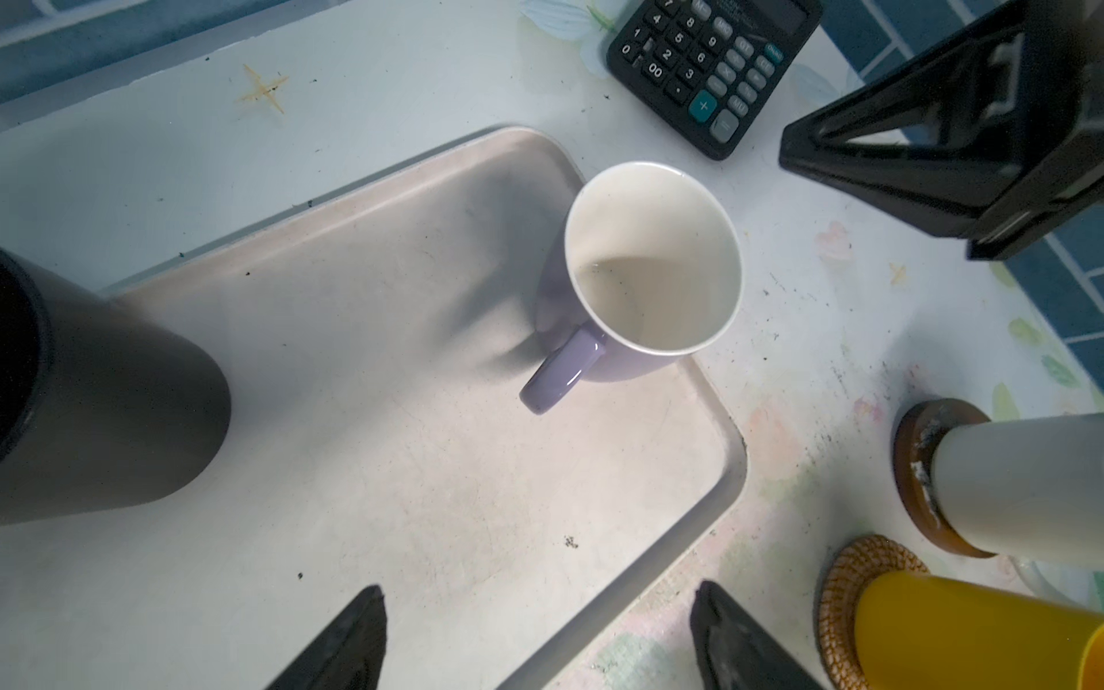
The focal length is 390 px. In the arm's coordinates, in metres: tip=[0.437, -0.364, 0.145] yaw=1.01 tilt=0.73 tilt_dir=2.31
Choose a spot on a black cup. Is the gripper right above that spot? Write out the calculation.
Black cup: pixel (89, 388)
Where the gripper would land: (481, 528)
Gap right in the image ≈ -0.127 m
Gap up in the image ≈ 0.052 m
Image right, in the arm's axes = (cos(yaw), sin(yaw)) = (cos(1.01), sin(1.01)) = (0.532, 0.847)
Image up, in the arm's axes = (-sin(yaw), cos(yaw)) = (-0.847, 0.532)
Move = gap right × image right + gap up × image up = -0.127 × (0.532, 0.847) + 0.052 × (-0.847, 0.532) = (-0.112, -0.080) m
Target = tip + move = (0.437, -0.364) + (-0.112, -0.080) = (0.325, -0.444) m
Distance to move = √((-0.112)² + (-0.080)²) = 0.138 m
Lined up (within 0.02 m)? 0.138 ≥ 0.02, so no
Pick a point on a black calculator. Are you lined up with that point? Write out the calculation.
Black calculator: pixel (710, 65)
Where the gripper would land: (481, 528)
Gap right in the image ≈ 0.163 m
Gap up in the image ≈ 0.307 m
Image right, in the arm's axes = (cos(yaw), sin(yaw)) = (cos(1.01), sin(1.01)) = (0.532, 0.847)
Image up, in the arm's axes = (-sin(yaw), cos(yaw)) = (-0.847, 0.532)
Move = gap right × image right + gap up × image up = 0.163 × (0.532, 0.847) + 0.307 × (-0.847, 0.532) = (-0.173, 0.301) m
Target = tip + move = (0.437, -0.364) + (-0.173, 0.301) = (0.264, -0.063) m
Distance to move = √((-0.173)² + 0.301²) = 0.347 m
Lined up (within 0.02 m)? 0.347 ≥ 0.02, so no
